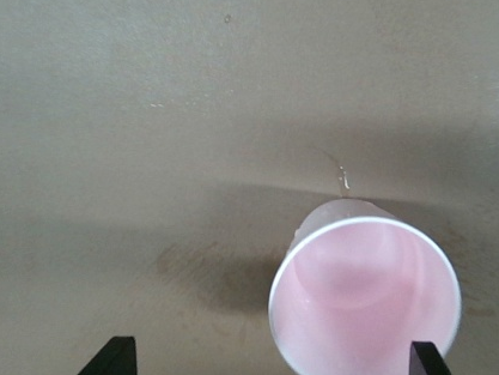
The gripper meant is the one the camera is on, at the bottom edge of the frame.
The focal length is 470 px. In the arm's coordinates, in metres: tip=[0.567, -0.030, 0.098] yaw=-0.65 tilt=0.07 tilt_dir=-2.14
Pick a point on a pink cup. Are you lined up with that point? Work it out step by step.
Pink cup: pixel (364, 286)
Where the gripper would land: (277, 332)
Error right in the picture ≈ 0.046 m
Error up in the picture ≈ -0.011 m (measured parallel to the ground, though from here the point appears above the landing spot)
Picture right, in the arm's axes = (cos(yaw), sin(yaw)) = (cos(-0.65), sin(-0.65)) = (0.796, -0.605)
Picture up, in the arm's axes = (-sin(yaw), cos(yaw)) = (0.605, 0.796)
Move = error right * picture right + error up * picture up = 0.046 * (0.796, -0.605) + (-0.011) * (0.605, 0.796) = (0.030, -0.037) m
New position = tip + move = (0.567, -0.030) + (0.030, -0.037) = (0.597, -0.067) m
Length of the move = sqrt(0.030^2 + (-0.037)^2) = 0.048 m
Lined up (within 0.02 m)? 0.048 >= 0.02, so no
